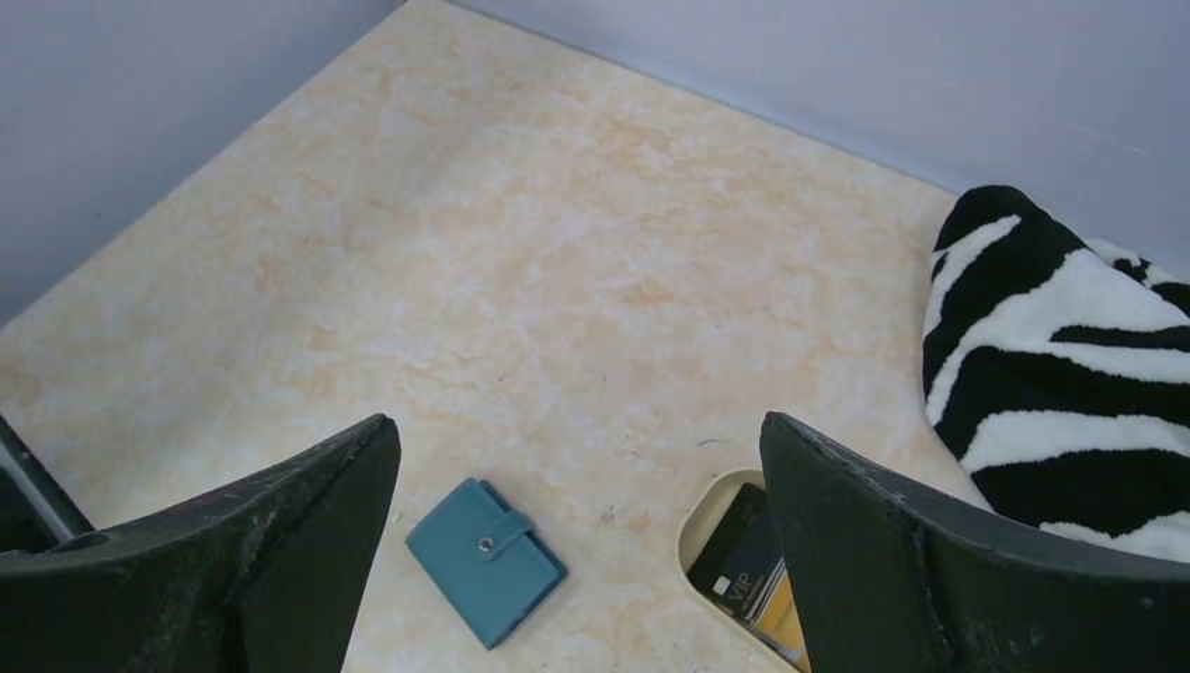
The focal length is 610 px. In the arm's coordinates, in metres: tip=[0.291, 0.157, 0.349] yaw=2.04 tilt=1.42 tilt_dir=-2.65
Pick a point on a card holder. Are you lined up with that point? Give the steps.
Card holder: pixel (489, 564)
Going straight down, the gripper lands at: (636, 611)
Gap right in the image ≈ -0.104 m
Gap up in the image ≈ 0.029 m
Image right, in the arm's axes = (cos(yaw), sin(yaw)) = (cos(2.04), sin(2.04)) = (-0.452, 0.892)
Image up, in the arm's axes = (-sin(yaw), cos(yaw)) = (-0.892, -0.452)
Move = gap right × image right + gap up × image up = -0.104 × (-0.452, 0.892) + 0.029 × (-0.892, -0.452) = (0.021, -0.106) m
New position = tip + move = (0.291, 0.157) + (0.021, -0.106) = (0.312, 0.051) m
Length of the move = √(0.021² + (-0.106)²) = 0.108 m
Lined up (within 0.02 m)? 0.108 ≥ 0.02, so no
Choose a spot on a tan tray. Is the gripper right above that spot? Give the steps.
Tan tray: pixel (712, 505)
Going straight down, the gripper lands at: (636, 611)
Gap right in the image ≈ 0.059 m
Gap up in the image ≈ 0.068 m
Image right, in the arm's axes = (cos(yaw), sin(yaw)) = (cos(2.04), sin(2.04)) = (-0.452, 0.892)
Image up, in the arm's axes = (-sin(yaw), cos(yaw)) = (-0.892, -0.452)
Move = gap right × image right + gap up × image up = 0.059 × (-0.452, 0.892) + 0.068 × (-0.892, -0.452) = (-0.087, 0.022) m
New position = tip + move = (0.291, 0.157) + (-0.087, 0.022) = (0.204, 0.179) m
Length of the move = √((-0.087)² + 0.022²) = 0.090 m
Lined up (within 0.02 m)? 0.090 ≥ 0.02, so no
